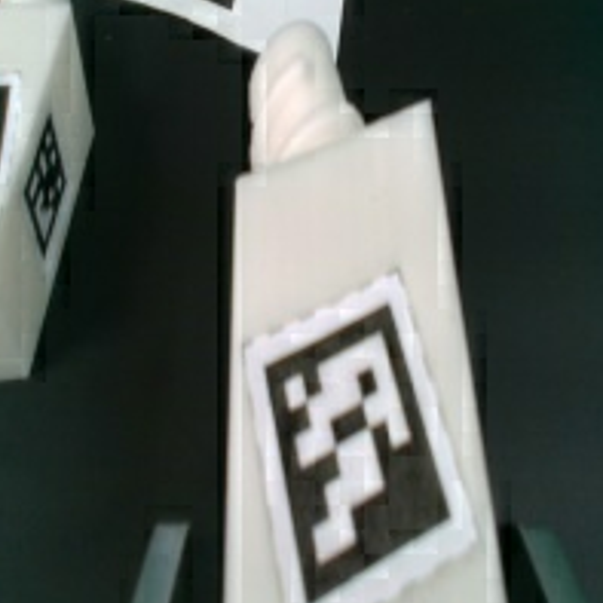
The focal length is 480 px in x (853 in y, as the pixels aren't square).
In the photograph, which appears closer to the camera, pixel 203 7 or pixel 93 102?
pixel 93 102

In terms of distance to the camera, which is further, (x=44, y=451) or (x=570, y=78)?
(x=570, y=78)

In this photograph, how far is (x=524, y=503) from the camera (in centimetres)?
16.6

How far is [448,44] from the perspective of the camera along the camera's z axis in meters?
0.234

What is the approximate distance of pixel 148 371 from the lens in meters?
0.164

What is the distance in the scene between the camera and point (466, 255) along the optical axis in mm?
196

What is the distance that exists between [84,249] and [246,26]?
0.092 meters

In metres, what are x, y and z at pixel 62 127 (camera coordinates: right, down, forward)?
(-0.080, -0.033, 0.167)

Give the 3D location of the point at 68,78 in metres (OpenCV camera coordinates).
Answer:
(-0.079, -0.043, 0.168)

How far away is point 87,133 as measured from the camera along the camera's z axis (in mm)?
186

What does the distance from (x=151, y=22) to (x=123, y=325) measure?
0.284 feet

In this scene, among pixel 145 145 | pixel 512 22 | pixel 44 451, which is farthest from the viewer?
pixel 512 22

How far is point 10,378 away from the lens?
0.158 m

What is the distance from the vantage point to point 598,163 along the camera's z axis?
0.222m

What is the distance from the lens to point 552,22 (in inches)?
9.82

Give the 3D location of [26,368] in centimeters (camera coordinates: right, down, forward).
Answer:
(-8.7, 1.2, 15.8)

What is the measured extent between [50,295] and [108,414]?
33mm

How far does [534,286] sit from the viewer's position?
196 millimetres

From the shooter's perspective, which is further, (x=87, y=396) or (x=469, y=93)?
(x=469, y=93)

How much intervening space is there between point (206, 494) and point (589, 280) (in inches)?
6.42

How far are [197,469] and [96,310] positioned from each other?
0.048 metres

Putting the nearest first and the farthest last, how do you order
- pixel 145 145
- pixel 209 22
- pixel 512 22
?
pixel 145 145
pixel 209 22
pixel 512 22

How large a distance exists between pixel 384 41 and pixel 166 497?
0.502 ft
